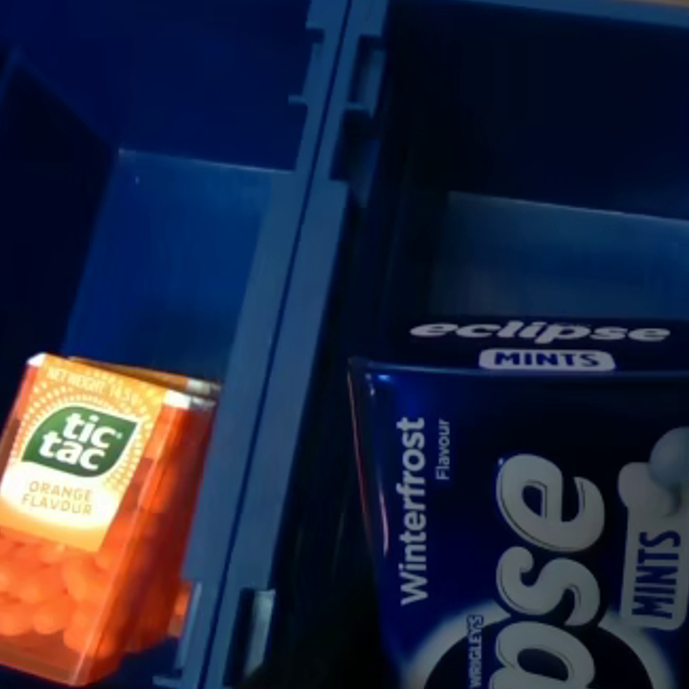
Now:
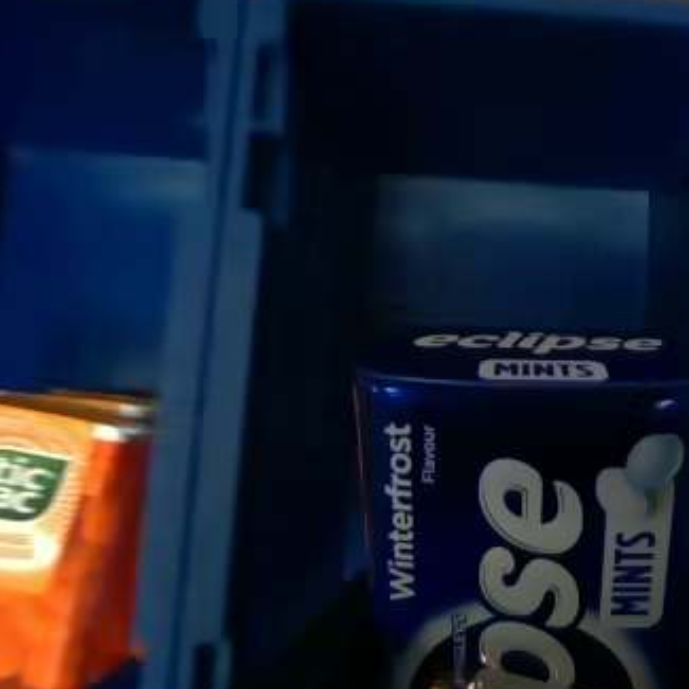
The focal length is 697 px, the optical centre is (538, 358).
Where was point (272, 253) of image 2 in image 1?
[353, 226]
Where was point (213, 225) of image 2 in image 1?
[302, 193]
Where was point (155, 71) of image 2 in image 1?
[259, 72]
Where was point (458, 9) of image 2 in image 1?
[545, 16]
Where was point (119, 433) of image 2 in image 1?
[186, 401]
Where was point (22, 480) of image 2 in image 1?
[91, 437]
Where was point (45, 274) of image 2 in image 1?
[133, 264]
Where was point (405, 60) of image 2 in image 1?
[490, 68]
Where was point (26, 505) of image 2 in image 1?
[92, 462]
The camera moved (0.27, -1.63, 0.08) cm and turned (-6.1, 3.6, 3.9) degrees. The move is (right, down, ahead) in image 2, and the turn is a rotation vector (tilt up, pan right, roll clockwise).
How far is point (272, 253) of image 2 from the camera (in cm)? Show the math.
Same point in image 1: (353, 226)
Lens distortion: small
Without the rotation = (353, 226) rotated by (6.1, -3.6, -3.9) degrees = (288, 159)
Shift in y = 159 - 253 = -94 px
Pixels from centre = 159 - 358 = -199 px
Depth = (focal length * move down - pixels from centre * move ahead) / shift = (697 * (-1.63) - (-199) * 0.08) / (-94) = (-1136.11 - (-15.92)) / (-94) = -1120.19 / (-94) = 11.9 cm
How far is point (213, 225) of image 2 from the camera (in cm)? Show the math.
Same point in image 1: (302, 193)
Lens distortion: small
Without the rotation = (302, 193) rotated by (6.1, -3.6, -3.9) degrees = (230, 126)
Shift in y = 126 - 225 = -99 px
Pixels from centre = 126 - 358 = -232 px
Depth = (focal length * move down - pixels from centre * move ahead) / shift = (697 * (-1.63) - (-232) * 0.08) / (-99) = (-1136.11 - (-18.56)) / (-99) = -1117.55 / (-99) = 11.3 cm
